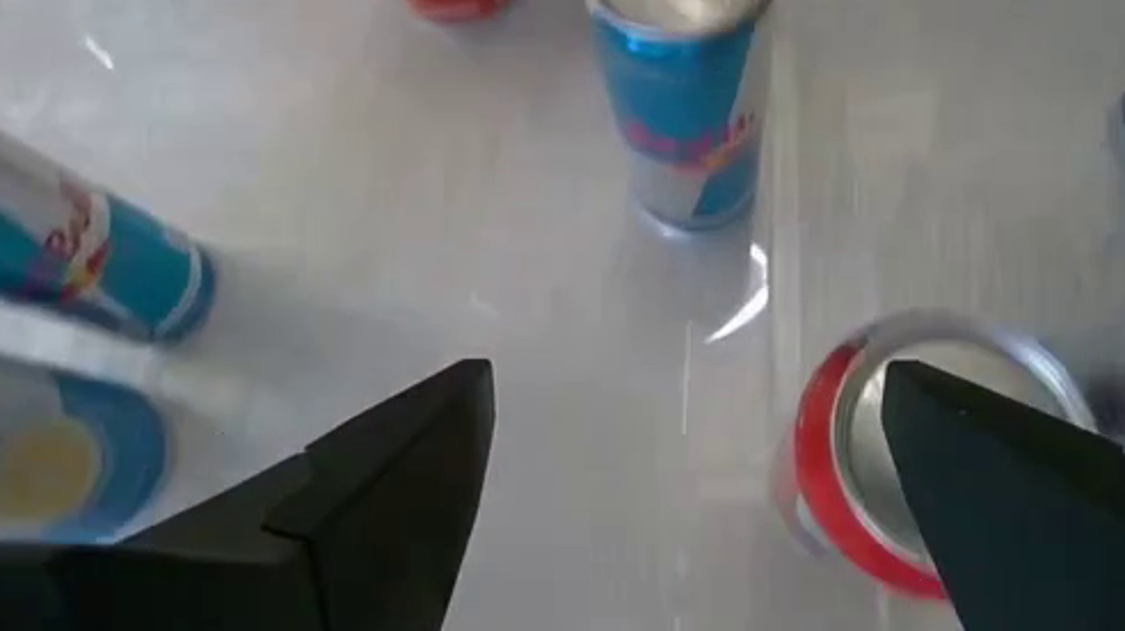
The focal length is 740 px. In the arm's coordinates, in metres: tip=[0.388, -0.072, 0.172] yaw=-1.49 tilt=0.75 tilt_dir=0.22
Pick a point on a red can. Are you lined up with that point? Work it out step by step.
Red can: at (822, 458)
Where the gripper would land if lowered vertically: (725, 501)
Error right in the picture ~ 0.024 m
Error up in the picture ~ -0.001 m
Picture right, in the arm's axes = (cos(yaw), sin(yaw)) = (cos(-1.49), sin(-1.49)) = (0.081, -0.997)
Picture up, in the arm's axes = (-sin(yaw), cos(yaw)) = (0.997, 0.081)
Move = error right * picture right + error up * picture up = 0.024 * (0.081, -0.997) + (-0.001) * (0.997, 0.081) = (0.001, -0.024) m
Target = tip + move = (0.388, -0.072) + (0.001, -0.024) = (0.389, -0.096) m
Length of the move = sqrt(0.001**2 + (-0.024)**2) = 0.024 m
Lined up (within 0.02 m)? 0.024 >= 0.02, so no
